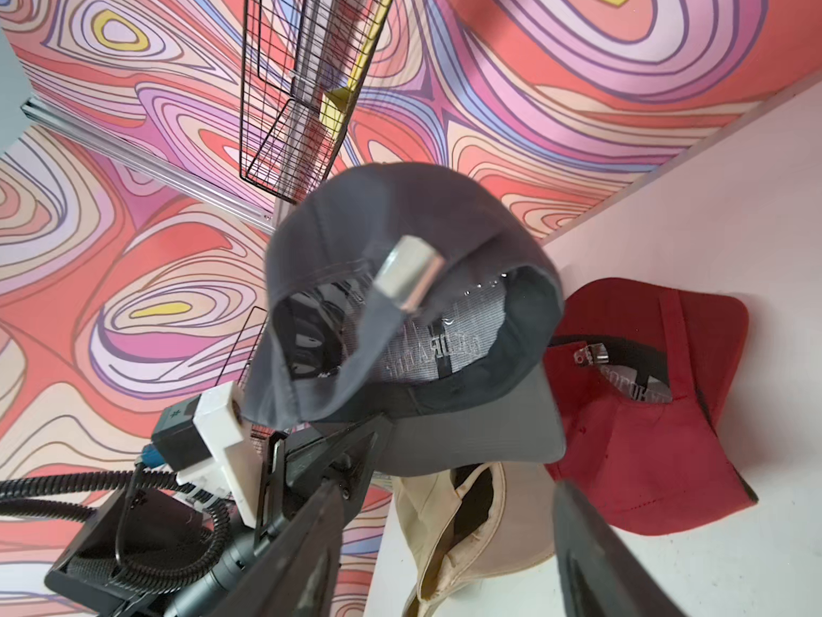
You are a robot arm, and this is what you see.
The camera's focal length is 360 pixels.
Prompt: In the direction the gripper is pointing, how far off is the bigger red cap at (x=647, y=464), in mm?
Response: 144 mm

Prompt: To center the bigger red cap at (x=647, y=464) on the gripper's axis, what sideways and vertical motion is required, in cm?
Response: 15.9 cm right, 15.8 cm down

